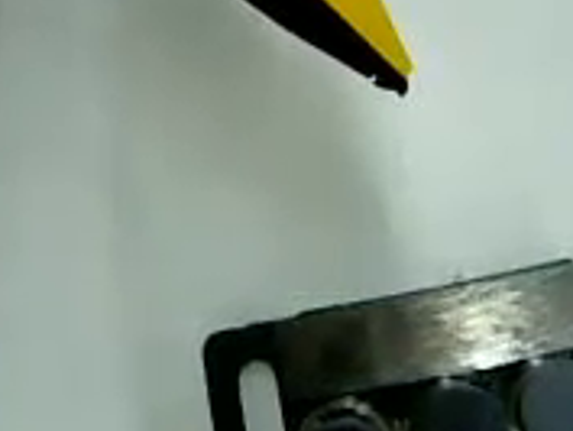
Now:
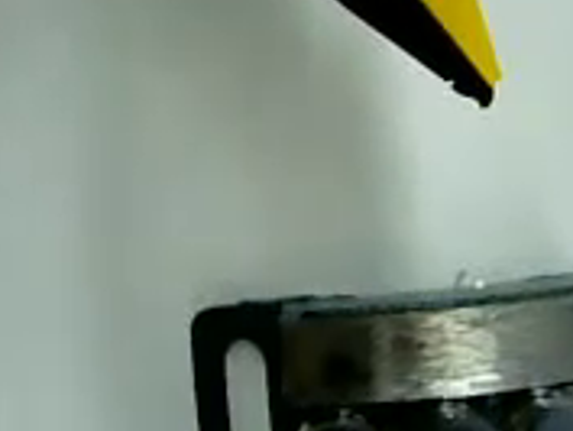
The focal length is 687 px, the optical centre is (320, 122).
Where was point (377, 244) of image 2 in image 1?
[371, 254]
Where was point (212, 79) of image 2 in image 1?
[203, 113]
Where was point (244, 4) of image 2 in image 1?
[230, 44]
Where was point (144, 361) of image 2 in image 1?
[153, 385]
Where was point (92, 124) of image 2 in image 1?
[94, 164]
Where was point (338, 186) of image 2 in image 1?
[329, 202]
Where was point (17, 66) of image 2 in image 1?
[22, 116]
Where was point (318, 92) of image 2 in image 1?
[304, 117]
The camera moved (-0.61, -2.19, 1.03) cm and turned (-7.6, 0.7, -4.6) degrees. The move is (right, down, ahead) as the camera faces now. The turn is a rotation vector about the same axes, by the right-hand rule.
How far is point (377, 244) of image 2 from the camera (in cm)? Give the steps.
In image 1: (371, 254)
Lens distortion: small
Without the rotation = (371, 254) rotated by (7.6, -0.7, 4.6) degrees = (355, 165)
Shift in y = 165 - 244 = -79 px
Pixels from centre = 165 - 122 = 43 px
Depth = (focal length * move down - pixels from centre * move ahead) / shift = (687 * (-2.19) - 43 * 1.03) / (-79) = (-1504.53 - 44.29) / (-79) = -1548.82 / (-79) = 19.6 cm
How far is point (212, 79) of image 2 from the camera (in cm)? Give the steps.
In image 1: (203, 113)
Lens distortion: small
Without the rotation = (203, 113) rotated by (7.6, -0.7, 4.6) degrees = (198, 11)
Shift in y = 11 - 79 = -68 px
Pixels from centre = 11 - 122 = -111 px
Depth = (focal length * move down - pixels from centre * move ahead) / shift = (687 * (-2.19) - (-111) * 1.03) / (-68) = (-1504.53 - (-114.33)) / (-68) = -1390.2 / (-68) = 20.4 cm
